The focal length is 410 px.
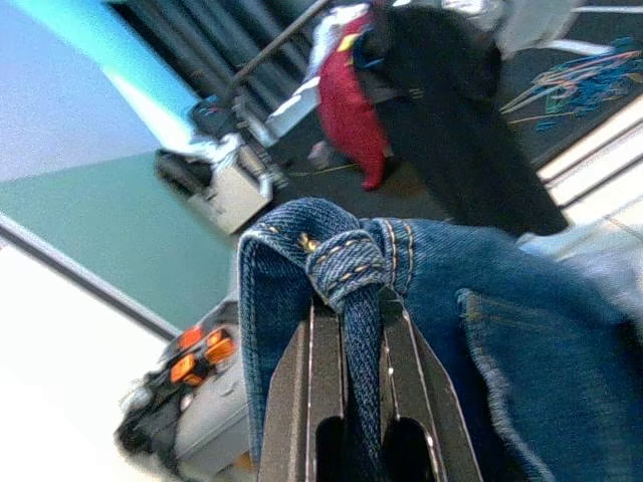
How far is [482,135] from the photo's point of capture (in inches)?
30.71

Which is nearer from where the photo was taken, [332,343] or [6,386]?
[332,343]

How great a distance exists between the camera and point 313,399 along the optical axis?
70 millimetres

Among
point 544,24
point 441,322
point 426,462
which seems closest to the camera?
point 426,462

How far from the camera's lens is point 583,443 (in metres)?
0.11

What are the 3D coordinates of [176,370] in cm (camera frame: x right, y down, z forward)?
(-40.0, 35.5, 109.0)

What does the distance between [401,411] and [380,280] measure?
27 millimetres

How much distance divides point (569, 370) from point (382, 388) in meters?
0.08

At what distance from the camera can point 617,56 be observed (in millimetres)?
1187

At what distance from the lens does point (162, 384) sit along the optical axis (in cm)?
110.8

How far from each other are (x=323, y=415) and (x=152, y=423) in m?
1.15

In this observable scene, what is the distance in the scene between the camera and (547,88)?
132.5 centimetres

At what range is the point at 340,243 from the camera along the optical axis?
0.09 metres

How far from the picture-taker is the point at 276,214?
0.10 meters

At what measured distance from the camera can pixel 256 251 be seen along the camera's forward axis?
0.10 meters

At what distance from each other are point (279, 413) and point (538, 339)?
0.09 meters

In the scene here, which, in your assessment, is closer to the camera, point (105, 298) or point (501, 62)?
point (501, 62)

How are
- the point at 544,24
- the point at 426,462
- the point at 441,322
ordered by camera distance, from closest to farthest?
1. the point at 426,462
2. the point at 441,322
3. the point at 544,24

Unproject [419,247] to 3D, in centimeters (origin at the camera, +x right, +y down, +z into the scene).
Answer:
(2.8, 0.3, 11.8)

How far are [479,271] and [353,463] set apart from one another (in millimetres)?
74

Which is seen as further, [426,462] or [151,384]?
[151,384]

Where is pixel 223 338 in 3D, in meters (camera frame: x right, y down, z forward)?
(-0.274, 0.272, 1.099)

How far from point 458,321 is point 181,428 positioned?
43.18 inches
